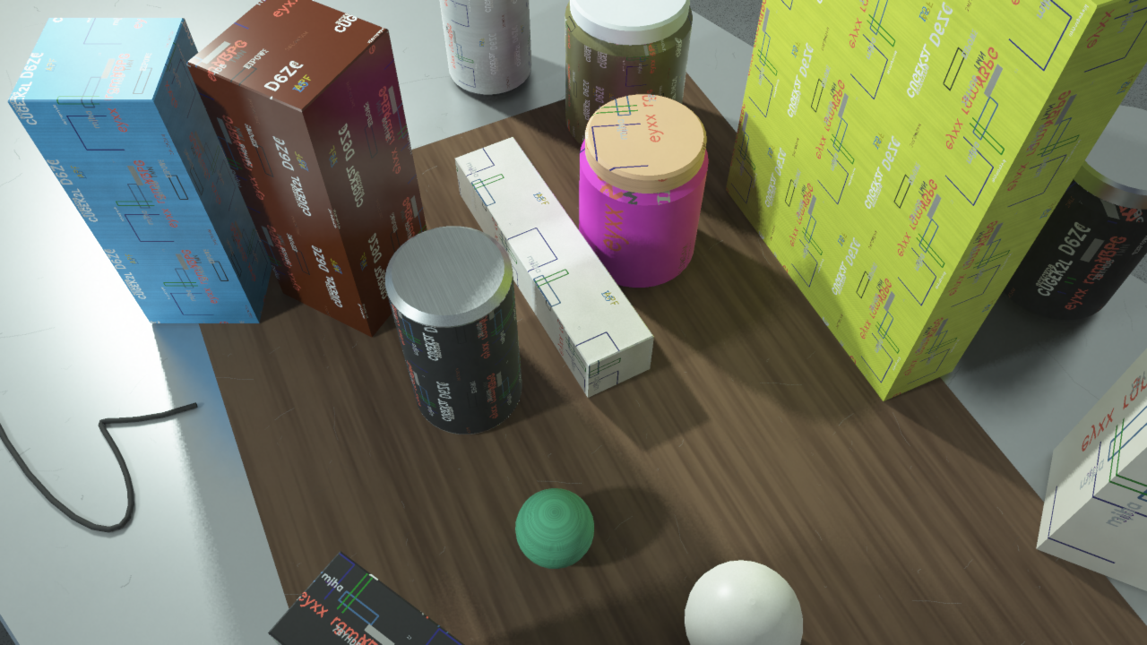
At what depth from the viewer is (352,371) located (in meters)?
0.59

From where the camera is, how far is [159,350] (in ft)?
1.98

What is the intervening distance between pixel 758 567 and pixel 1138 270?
1.31 metres

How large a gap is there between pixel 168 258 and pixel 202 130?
86 millimetres

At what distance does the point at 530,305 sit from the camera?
62.3 cm

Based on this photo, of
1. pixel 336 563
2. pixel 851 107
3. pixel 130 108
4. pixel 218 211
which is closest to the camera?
pixel 336 563

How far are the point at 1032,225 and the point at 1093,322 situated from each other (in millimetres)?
189

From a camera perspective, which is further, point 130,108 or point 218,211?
point 218,211

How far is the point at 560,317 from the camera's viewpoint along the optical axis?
22.47 inches

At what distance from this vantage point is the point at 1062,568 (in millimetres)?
521

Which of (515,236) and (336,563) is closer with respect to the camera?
(336,563)

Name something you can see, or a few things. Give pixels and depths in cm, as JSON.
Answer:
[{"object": "box", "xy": [555, 268], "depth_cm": 59.3}]

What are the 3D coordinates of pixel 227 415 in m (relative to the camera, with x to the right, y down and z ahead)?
(-0.212, 0.057, 0.575)

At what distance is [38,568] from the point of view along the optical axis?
52.0cm

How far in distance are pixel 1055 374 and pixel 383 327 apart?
42.9 cm

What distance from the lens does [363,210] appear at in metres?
0.53

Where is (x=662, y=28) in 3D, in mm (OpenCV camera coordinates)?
(58, -190, 608)

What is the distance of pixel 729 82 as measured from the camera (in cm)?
74.8
